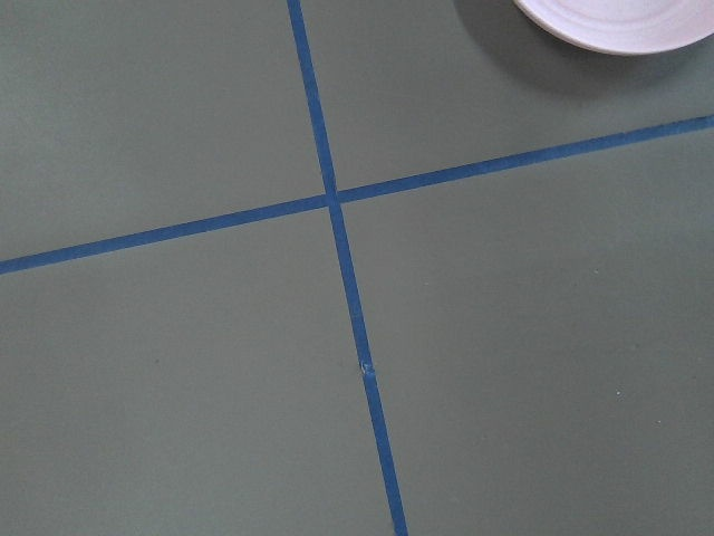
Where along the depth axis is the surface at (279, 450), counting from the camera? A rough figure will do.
0.40 m
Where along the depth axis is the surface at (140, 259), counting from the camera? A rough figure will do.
0.41 m
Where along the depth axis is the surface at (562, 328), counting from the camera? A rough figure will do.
0.40 m
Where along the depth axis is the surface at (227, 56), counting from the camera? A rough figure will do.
0.41 m
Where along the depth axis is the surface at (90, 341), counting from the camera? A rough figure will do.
0.41 m
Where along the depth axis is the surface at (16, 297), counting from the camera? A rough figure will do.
0.41 m
